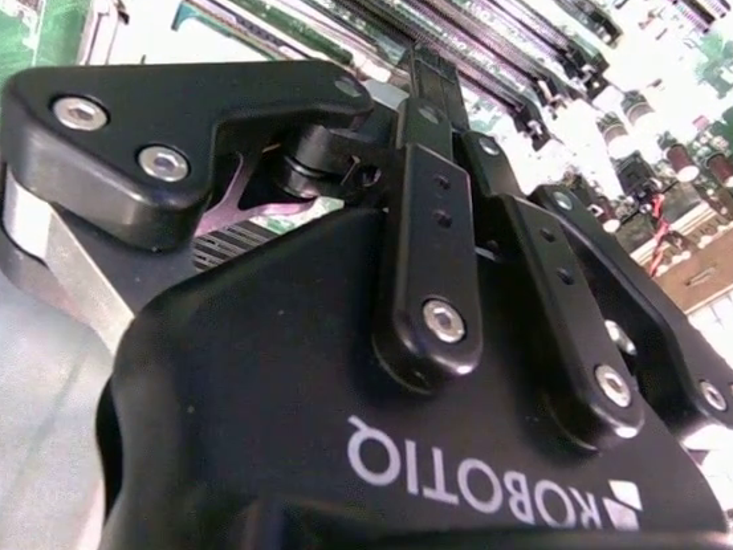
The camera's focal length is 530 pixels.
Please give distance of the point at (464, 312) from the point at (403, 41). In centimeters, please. 10.6 cm
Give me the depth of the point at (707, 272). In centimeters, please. 17.7 cm
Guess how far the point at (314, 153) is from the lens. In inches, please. 4.0 in
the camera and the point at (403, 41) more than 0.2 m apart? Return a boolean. false
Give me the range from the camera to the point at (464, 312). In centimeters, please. 6.8 cm
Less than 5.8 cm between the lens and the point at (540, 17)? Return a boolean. false
